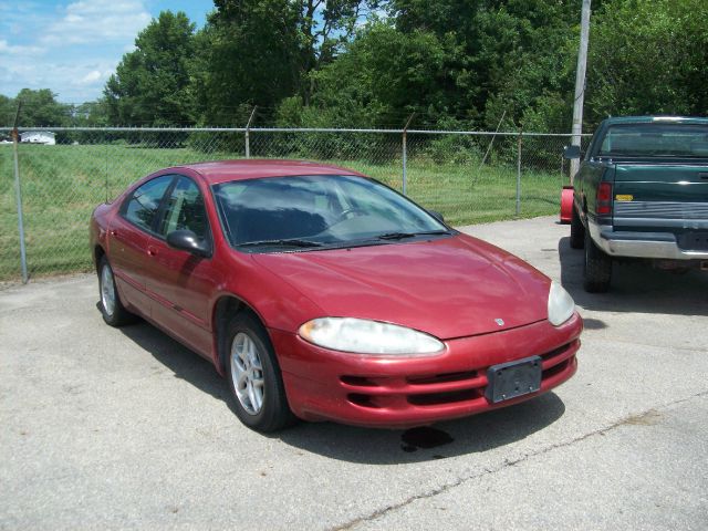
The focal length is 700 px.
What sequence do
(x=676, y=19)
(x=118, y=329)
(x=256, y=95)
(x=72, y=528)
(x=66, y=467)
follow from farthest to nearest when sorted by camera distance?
(x=256, y=95), (x=676, y=19), (x=118, y=329), (x=66, y=467), (x=72, y=528)

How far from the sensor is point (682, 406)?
4.16 m

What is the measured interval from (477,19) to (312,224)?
2428 cm

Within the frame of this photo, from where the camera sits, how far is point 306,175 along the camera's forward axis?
16.2 feet

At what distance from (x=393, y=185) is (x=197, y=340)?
10591mm

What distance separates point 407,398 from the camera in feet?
10.7

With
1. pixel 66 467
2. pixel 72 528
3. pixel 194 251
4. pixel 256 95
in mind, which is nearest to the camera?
pixel 72 528

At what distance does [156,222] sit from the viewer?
506 centimetres

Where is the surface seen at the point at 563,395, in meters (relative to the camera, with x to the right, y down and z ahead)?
(1.28, 0.80, 4.30)

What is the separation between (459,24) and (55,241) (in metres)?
20.8

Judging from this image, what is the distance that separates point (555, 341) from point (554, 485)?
30.1 inches

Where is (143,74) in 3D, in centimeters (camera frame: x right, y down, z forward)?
(-2288, -2072, 7619)

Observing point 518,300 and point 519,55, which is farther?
point 519,55

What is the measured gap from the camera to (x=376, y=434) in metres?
3.75

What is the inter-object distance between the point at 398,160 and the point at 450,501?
12.3 meters

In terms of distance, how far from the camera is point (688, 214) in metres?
6.12

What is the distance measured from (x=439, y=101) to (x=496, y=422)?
24.8 meters

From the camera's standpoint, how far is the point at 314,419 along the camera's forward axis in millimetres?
3473

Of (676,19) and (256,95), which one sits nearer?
(676,19)

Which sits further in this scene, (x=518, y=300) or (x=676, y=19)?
(x=676, y=19)

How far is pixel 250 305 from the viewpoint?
3676mm

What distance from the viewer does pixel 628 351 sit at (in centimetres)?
528

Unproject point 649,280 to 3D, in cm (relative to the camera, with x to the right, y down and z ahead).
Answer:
(333, 17, 789)
